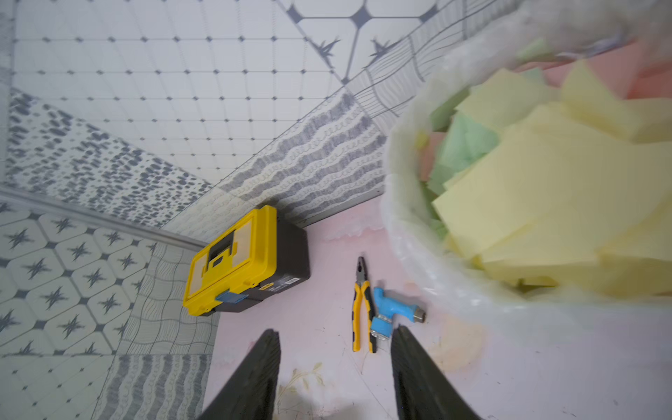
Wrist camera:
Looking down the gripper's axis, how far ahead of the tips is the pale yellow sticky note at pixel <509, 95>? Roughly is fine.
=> 152 millimeters
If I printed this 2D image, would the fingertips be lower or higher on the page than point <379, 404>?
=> higher
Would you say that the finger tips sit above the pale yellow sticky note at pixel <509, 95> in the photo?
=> no
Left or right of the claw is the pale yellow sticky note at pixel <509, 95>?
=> right
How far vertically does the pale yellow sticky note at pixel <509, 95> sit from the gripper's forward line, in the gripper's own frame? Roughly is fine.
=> 77 millimeters up
